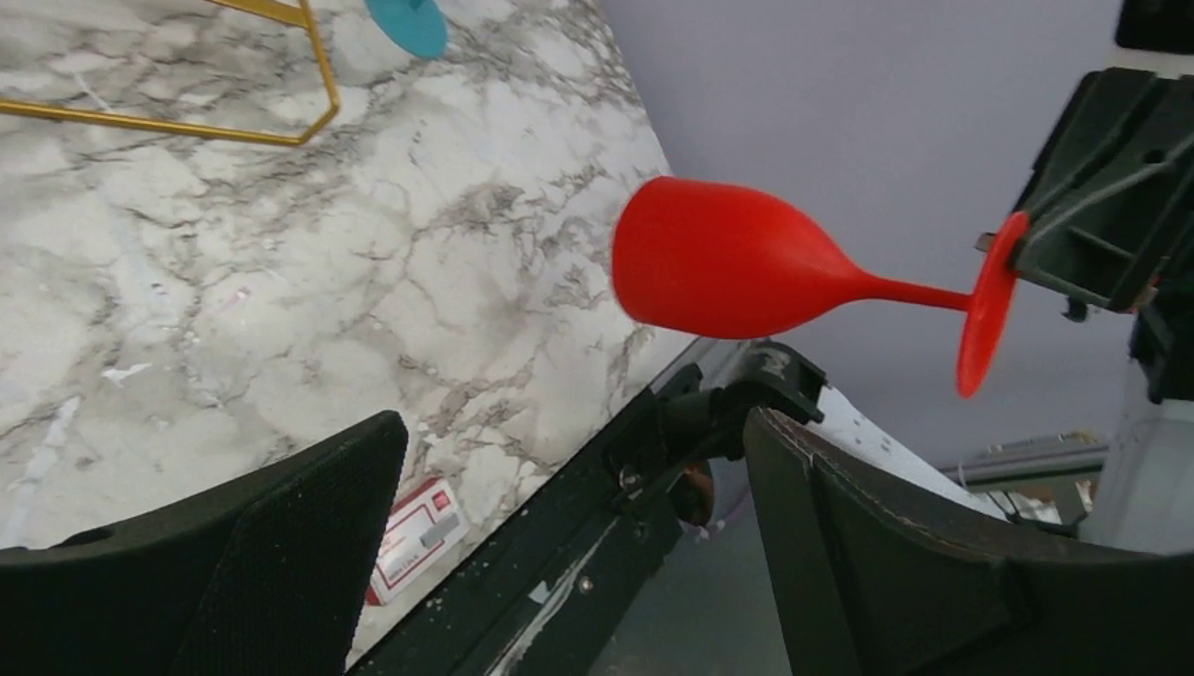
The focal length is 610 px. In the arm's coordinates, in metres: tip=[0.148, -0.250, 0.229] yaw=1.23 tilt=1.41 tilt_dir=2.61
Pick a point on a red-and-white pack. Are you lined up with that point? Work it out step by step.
Red-and-white pack: at (428, 527)
Spot straight below the gripper: (214, 522)
Gap right in the image ≈ 0.105 m
Gap up in the image ≈ 0.010 m
Image right, in the arm's axes = (cos(yaw), sin(yaw)) = (cos(1.23), sin(1.23)) = (0.334, 0.942)
Image up, in the arm's axes = (-sin(yaw), cos(yaw)) = (-0.942, 0.334)
Move = gap right × image right + gap up × image up = 0.105 × (0.334, 0.942) + 0.010 × (-0.942, 0.334) = (0.026, 0.102) m
New position = tip + move = (0.148, -0.250) + (0.026, 0.102) = (0.174, -0.148) m
Distance to move = √(0.026² + 0.102²) = 0.105 m
Lined up (within 0.02 m)? 0.105 ≥ 0.02, so no
